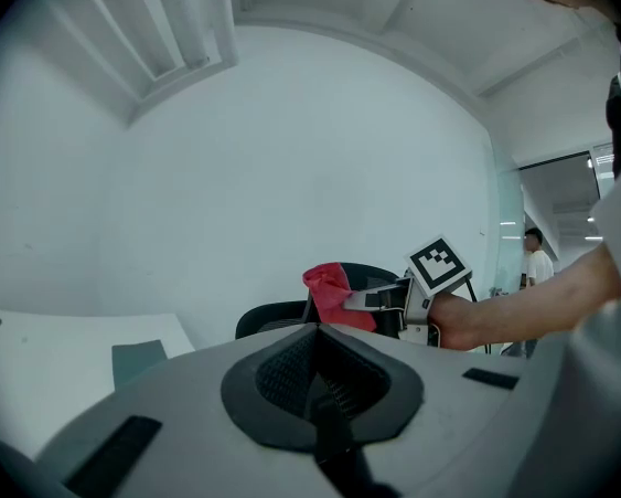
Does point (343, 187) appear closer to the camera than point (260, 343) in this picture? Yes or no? no
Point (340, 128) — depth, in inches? approximately 27.1 in
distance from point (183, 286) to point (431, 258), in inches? approximately 31.4 in
